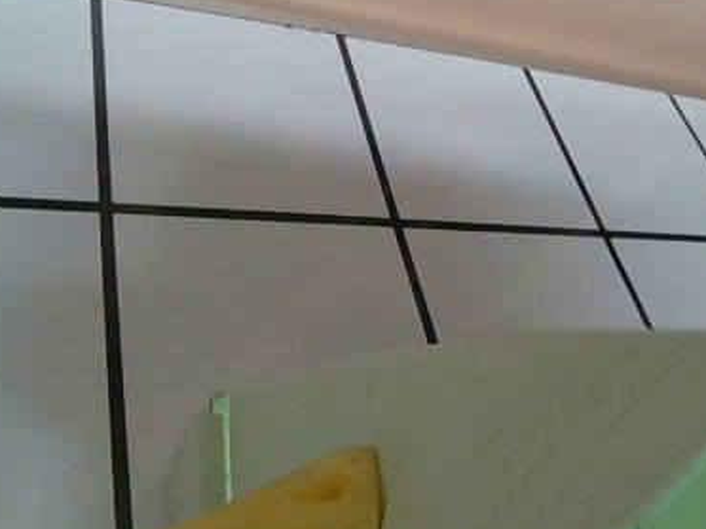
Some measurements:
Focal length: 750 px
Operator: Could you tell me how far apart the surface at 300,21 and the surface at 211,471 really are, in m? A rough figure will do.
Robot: 0.19
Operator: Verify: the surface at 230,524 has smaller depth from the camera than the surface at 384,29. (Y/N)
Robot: Y
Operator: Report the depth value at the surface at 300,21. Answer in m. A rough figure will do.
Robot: 0.31
